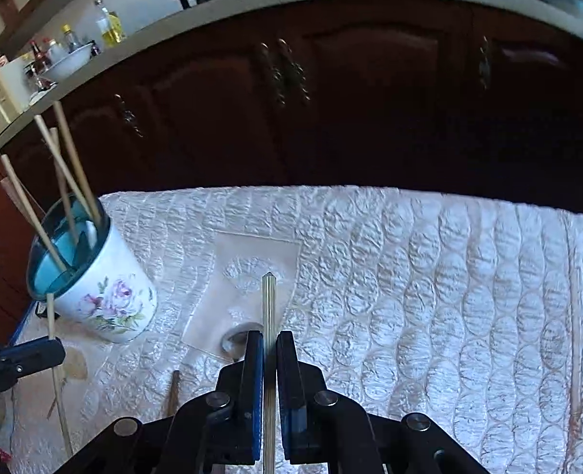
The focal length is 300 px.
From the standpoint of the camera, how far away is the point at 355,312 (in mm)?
249

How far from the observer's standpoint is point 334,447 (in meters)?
0.055

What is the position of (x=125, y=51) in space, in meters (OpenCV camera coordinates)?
(-0.343, -0.420, 0.478)

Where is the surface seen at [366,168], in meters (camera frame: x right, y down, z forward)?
(0.177, -0.163, 0.674)

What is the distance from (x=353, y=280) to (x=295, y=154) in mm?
480

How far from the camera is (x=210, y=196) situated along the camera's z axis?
1.071 feet

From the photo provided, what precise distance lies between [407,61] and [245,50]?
31.3 cm

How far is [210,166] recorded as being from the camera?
2.416 feet

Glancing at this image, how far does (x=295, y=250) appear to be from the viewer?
0.285 metres

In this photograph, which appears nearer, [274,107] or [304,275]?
[304,275]

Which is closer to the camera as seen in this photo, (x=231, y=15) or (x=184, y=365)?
(x=184, y=365)

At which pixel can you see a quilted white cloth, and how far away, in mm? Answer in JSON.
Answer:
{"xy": [428, 285], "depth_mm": 238}

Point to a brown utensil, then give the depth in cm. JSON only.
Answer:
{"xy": [174, 390], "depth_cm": 22.6}

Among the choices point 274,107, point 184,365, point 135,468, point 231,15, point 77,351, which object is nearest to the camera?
point 135,468

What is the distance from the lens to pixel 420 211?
0.253m

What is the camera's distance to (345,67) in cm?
50.4

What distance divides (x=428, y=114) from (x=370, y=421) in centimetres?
62.7

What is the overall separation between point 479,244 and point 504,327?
3.01 inches

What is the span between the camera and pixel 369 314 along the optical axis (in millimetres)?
245
